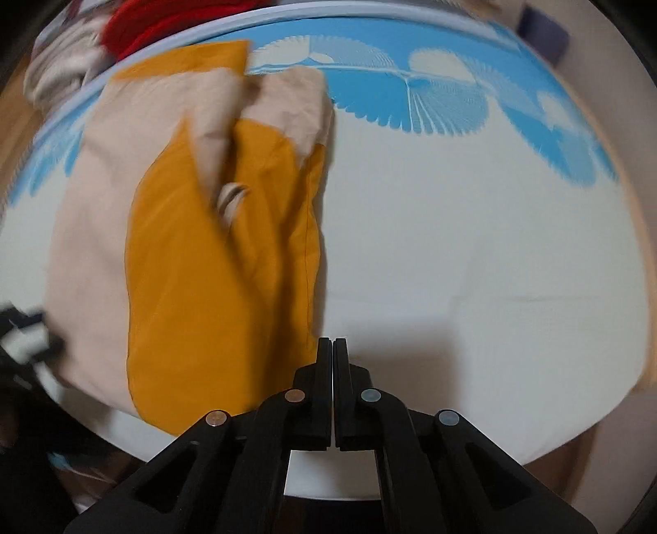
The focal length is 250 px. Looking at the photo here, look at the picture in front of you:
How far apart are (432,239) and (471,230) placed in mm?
43

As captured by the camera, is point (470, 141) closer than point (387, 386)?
No

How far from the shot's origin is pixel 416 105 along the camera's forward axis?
0.24m

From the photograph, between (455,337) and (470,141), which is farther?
(470,141)

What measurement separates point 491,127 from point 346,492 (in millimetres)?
425

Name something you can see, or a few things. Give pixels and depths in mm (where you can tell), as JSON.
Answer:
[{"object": "cloth", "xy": [213, 267]}, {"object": "bed", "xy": [472, 267], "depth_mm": 193}]

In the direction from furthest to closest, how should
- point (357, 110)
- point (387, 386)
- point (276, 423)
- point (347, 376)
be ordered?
point (357, 110) → point (387, 386) → point (347, 376) → point (276, 423)

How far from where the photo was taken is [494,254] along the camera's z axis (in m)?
0.20

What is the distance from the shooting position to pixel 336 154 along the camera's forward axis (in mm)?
223

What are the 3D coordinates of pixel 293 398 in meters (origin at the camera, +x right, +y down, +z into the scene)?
(-0.011, 0.037, 0.072)

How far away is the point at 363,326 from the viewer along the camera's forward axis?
7.25 inches

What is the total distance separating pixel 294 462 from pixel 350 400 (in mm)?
133

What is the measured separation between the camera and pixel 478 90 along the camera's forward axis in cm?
25.8

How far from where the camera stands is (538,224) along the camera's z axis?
202mm

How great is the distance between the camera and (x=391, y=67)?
267 millimetres

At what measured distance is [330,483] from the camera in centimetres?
15.1

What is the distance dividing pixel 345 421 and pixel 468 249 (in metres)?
0.19

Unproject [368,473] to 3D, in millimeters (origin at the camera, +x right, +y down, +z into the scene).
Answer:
(30, 151, 154)
